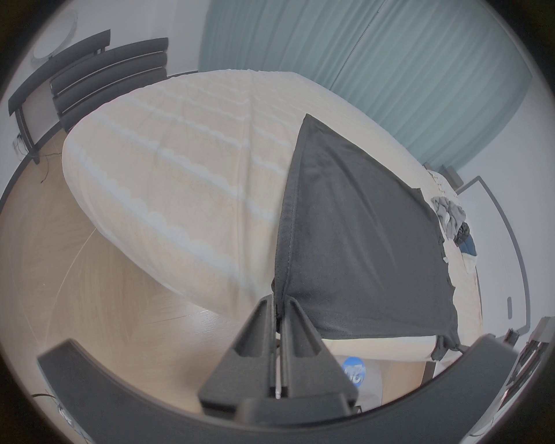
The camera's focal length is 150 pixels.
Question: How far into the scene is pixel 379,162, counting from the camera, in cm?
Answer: 41.5 cm

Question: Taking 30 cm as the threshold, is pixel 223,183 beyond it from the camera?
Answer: no

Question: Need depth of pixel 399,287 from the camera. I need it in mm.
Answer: 183 mm

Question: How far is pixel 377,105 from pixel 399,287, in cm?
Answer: 162.9 cm

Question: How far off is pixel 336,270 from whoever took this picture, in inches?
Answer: 6.0 in

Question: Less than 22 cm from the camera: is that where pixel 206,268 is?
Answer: yes

